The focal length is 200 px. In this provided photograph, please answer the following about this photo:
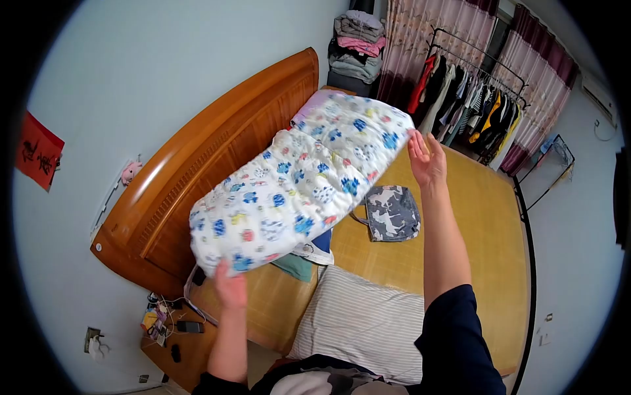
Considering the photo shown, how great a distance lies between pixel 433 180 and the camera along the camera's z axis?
1.174ft

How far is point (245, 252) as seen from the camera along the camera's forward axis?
1.074ft

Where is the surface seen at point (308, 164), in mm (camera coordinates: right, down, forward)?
(-31, -80, 466)

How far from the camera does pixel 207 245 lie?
31.1 cm

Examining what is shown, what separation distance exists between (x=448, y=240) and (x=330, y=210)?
0.761 ft

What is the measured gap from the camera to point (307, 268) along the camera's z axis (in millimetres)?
829

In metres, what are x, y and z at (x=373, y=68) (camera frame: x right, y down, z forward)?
(0.535, -1.347, 1.732)

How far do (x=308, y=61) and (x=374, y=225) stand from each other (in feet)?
3.983

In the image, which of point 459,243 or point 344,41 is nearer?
point 459,243

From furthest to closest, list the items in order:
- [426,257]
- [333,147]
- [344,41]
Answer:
[344,41] > [333,147] > [426,257]

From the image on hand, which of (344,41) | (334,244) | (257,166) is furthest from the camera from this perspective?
(344,41)

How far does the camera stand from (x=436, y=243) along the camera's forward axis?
30.9 centimetres

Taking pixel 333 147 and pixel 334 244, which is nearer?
pixel 333 147

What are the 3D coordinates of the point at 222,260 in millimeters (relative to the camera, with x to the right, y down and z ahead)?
(-176, 110, 318)

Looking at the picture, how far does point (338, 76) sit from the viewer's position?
1.900m

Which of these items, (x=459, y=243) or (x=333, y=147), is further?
(x=333, y=147)

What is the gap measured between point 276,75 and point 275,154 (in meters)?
0.720

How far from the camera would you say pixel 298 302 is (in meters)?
0.764

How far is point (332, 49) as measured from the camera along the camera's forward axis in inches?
64.43

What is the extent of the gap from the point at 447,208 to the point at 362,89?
6.829ft

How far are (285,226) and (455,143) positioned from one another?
2356 millimetres

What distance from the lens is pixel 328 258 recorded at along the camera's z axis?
85.7cm

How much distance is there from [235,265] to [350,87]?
7.128ft
